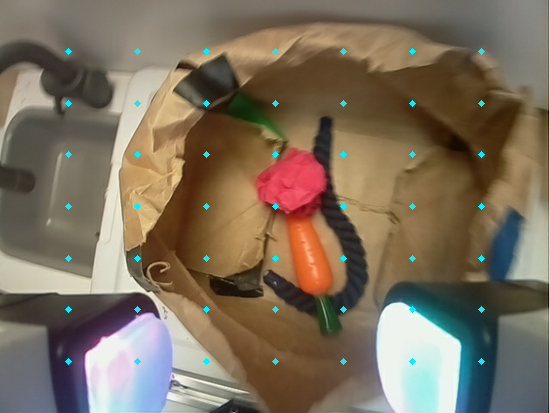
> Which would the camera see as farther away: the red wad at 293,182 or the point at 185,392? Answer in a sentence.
Comparing how far the red wad at 293,182 and the point at 185,392 are from the camera, the farther is the point at 185,392.
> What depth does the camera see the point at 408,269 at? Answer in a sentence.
Along the camera's viewing axis, the point at 408,269 is 23.8 cm out.
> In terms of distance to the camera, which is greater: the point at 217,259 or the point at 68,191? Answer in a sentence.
In this photo, of the point at 217,259 and the point at 68,191, the more distant one is the point at 68,191.
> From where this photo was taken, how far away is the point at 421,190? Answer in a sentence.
The camera depth at the point at 421,190 is 24.0 cm.
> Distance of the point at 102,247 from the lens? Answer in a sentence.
The camera sees the point at 102,247 at a depth of 27.3 cm.
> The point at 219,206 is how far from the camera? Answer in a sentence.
The estimated depth of the point at 219,206 from the camera is 26.0 cm.
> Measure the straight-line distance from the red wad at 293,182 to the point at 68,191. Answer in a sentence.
A straight line from the red wad at 293,182 to the point at 68,191 would be 31.3 cm long.
